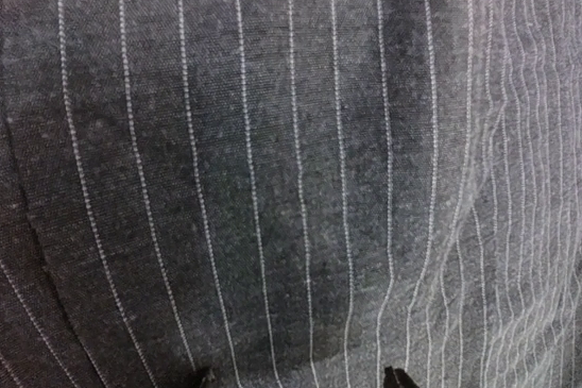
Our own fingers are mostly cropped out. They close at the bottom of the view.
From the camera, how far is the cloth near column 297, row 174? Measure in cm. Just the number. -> 8.2
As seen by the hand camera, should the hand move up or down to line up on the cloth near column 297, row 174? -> up
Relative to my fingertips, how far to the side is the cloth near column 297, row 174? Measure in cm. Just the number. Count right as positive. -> -0.1
